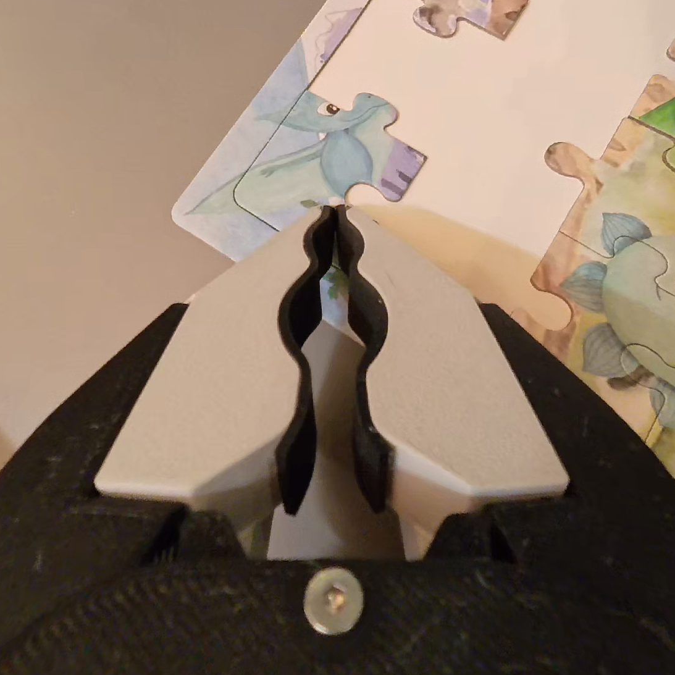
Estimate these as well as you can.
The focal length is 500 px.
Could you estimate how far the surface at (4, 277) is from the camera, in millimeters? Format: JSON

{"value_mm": 157}

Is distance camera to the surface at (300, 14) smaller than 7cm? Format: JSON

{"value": false}

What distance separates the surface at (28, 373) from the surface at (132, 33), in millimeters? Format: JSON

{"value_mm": 120}

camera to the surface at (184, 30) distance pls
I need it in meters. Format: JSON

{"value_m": 0.161}

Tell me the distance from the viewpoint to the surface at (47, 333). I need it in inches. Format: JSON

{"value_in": 6.1}

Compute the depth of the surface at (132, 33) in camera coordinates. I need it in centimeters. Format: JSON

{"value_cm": 16.2}

